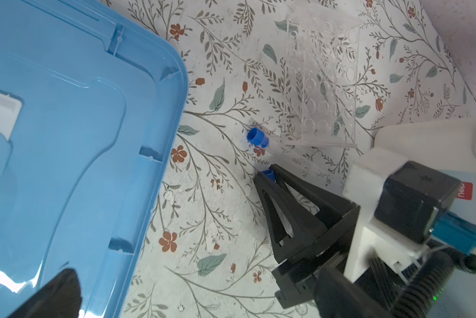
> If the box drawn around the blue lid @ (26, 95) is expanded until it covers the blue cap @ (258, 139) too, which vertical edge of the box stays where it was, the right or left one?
left
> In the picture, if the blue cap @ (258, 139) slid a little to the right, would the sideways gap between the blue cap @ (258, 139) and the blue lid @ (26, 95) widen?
yes
